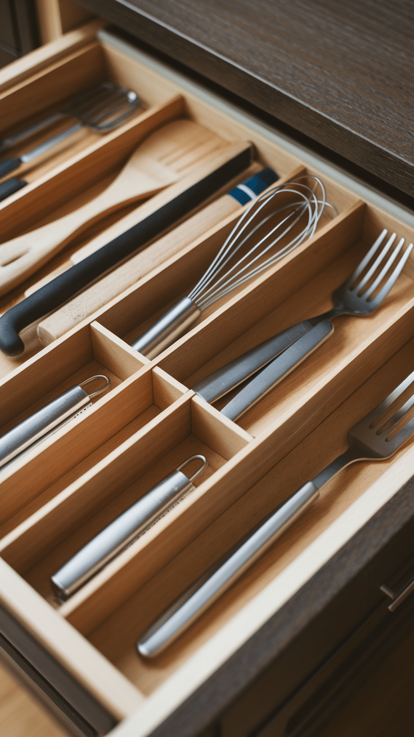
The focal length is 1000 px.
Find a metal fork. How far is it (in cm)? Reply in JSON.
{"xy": [298, 336], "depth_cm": 67.8}
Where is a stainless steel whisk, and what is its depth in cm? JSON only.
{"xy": [246, 262], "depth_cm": 73.3}
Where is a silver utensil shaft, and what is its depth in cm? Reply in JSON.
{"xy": [224, 574], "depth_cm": 58.0}
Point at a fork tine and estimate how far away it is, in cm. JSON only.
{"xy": [392, 276], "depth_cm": 69.4}
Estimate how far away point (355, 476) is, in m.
0.632
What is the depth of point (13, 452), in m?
0.620
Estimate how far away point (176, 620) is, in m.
0.568
